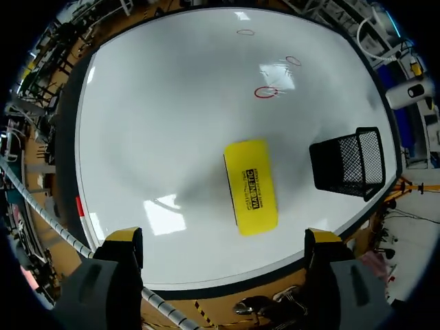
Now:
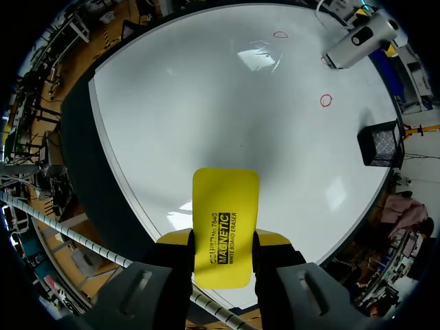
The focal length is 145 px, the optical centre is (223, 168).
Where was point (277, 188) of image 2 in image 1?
[159, 162]
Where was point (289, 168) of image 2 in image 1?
[178, 147]
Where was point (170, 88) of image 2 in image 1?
[126, 68]
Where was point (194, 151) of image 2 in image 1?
[115, 114]
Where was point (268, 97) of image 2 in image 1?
[187, 80]
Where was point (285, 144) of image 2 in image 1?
[183, 122]
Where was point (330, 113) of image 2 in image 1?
[265, 106]
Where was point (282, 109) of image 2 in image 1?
[196, 91]
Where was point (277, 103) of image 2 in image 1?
[193, 85]
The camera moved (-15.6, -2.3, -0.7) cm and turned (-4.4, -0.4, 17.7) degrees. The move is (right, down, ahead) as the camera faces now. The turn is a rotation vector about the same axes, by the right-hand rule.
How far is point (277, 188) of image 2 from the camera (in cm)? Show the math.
Match in image 1: (159, 162)
Lens distortion: too large to triangulate
Estimated depth ~ 18.6 cm
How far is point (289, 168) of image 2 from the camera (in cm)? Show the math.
Match in image 1: (178, 147)
Lens distortion: too large to triangulate
Estimated depth ~ 18.6 cm
